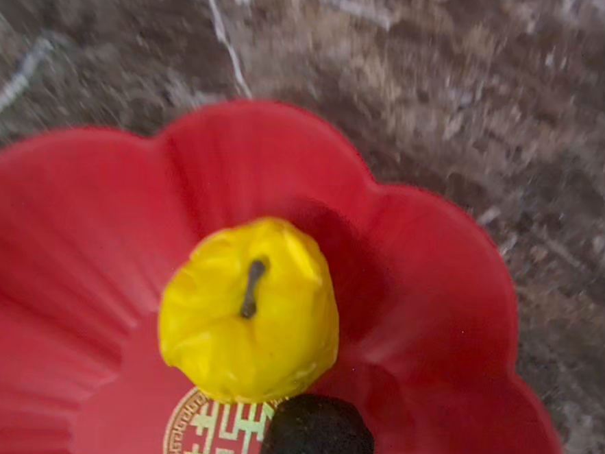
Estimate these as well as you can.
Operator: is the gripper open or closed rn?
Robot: I can't tell, since the gripper's jaws aren't clearly visible.
Operator: What's the camera depth reading for the spot at [451, 82]? (Unit: inches) A rough figure will do. Answer in a sentence.
Robot: The distance between the lens and the spot at [451, 82] is 10 inches.
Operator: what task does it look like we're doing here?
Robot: It may be picking up or placing the yellow fruit, but the photo alone doesn't make it certain.
Operator: Which is closer to where the photo was taken from, the round yellow fruit seen at [248, 312] or the spot at [9, 266]? Answer in a sentence.
Robot: Between the round yellow fruit seen at [248, 312] and the spot at [9, 266], the one closer to the camera is the round yellow fruit seen at [248, 312].
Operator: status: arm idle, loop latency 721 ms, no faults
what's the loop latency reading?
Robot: 721 ms
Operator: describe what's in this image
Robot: A yellow apple-like fruit with a dark stem sits in a red scalloped dish on a brown marbled surface, with a dark object at the bottom edge of the view.
